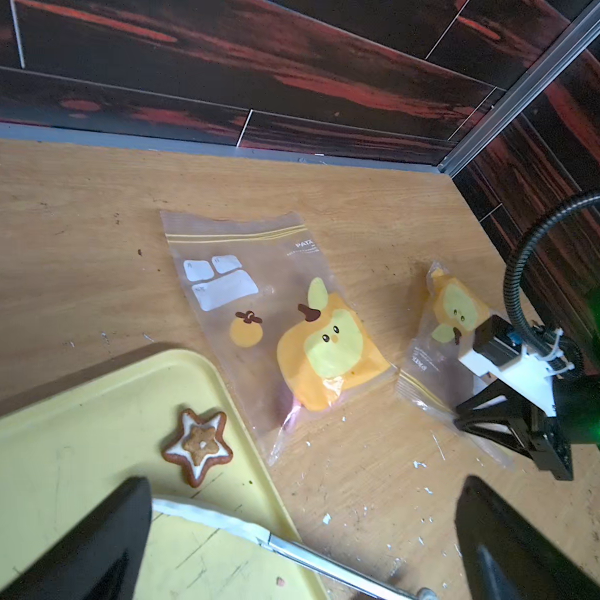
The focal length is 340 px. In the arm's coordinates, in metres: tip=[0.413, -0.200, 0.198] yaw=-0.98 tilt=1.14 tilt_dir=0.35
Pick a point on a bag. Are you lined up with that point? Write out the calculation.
Bag: at (289, 340)
Spot straight below the gripper: (173, 529)
Error right in the picture ≈ 0.068 m
Error up in the picture ≈ 0.134 m
Picture right, in the arm's axes = (cos(yaw), sin(yaw)) = (cos(-0.98), sin(-0.98)) = (0.557, -0.830)
Picture up, in the arm's axes = (-sin(yaw), cos(yaw)) = (0.830, 0.557)
Move = error right × picture right + error up × picture up = 0.068 × (0.557, -0.830) + 0.134 × (0.830, 0.557) = (0.149, 0.018) m
New position = tip + move = (0.413, -0.200) + (0.149, 0.018) = (0.562, -0.182) m
Length of the move = √(0.149² + 0.018²) = 0.150 m
Lined up (within 0.02 m)? 0.150 ≥ 0.02, so no
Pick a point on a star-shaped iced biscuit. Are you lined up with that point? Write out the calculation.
Star-shaped iced biscuit: at (199, 451)
Spot straight below the gripper: (173, 529)
Error right in the picture ≈ 0.008 m
Error up in the picture ≈ 0.045 m
Picture right, in the arm's axes = (cos(yaw), sin(yaw)) = (cos(-0.98), sin(-0.98)) = (0.557, -0.830)
Picture up, in the arm's axes = (-sin(yaw), cos(yaw)) = (0.830, 0.557)
Move = error right × picture right + error up × picture up = 0.008 × (0.557, -0.830) + 0.045 × (0.830, 0.557) = (0.042, 0.018) m
New position = tip + move = (0.413, -0.200) + (0.042, 0.018) = (0.455, -0.182) m
Length of the move = √(0.042² + 0.018²) = 0.046 m
Lined up (within 0.02 m)? 0.046 ≥ 0.02, so no
